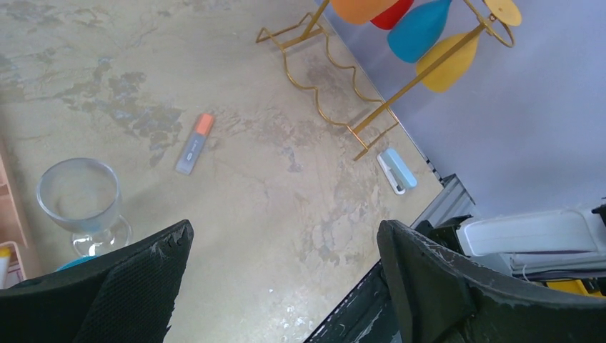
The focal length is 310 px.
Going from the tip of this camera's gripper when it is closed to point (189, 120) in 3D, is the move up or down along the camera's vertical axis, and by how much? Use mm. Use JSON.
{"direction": "up", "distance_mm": 118}

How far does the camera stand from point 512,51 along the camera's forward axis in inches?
23.71

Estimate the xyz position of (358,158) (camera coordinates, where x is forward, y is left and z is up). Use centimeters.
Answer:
(68.5, -11.3, 3.6)

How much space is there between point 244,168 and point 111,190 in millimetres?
287

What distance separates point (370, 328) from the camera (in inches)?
21.44

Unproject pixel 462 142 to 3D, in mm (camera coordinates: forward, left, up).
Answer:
(767, -387, 80)

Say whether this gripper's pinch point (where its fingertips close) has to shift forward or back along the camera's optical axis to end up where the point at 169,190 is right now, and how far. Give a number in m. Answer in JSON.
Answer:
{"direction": "forward", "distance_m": 0.327}

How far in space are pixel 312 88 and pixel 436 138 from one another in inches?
14.64

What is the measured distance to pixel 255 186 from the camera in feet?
1.792

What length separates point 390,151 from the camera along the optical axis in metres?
0.690

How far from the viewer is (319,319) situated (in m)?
0.515

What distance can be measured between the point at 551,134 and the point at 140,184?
0.771m

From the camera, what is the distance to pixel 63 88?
45.4cm

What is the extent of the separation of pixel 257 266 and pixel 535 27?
0.656 m

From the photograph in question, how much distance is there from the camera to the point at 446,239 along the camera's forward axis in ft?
1.748

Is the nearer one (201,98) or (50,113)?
(50,113)

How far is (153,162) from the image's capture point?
0.478 metres

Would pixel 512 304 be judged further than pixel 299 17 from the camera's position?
No

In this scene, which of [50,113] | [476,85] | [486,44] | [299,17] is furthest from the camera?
[299,17]

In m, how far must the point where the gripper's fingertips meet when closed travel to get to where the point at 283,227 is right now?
0.403

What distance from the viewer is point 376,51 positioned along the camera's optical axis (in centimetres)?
81.6

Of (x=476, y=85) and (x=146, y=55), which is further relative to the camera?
(x=476, y=85)

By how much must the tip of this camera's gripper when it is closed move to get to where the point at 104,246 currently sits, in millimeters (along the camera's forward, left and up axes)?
(261, 265, -72)

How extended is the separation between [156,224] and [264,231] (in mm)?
168

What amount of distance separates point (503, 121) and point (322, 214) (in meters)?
0.455

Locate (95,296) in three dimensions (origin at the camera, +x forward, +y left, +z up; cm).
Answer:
(8.0, 5.6, -3.2)

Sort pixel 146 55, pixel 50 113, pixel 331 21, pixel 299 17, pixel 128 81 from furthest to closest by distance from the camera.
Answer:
pixel 331 21 > pixel 299 17 > pixel 146 55 > pixel 128 81 > pixel 50 113
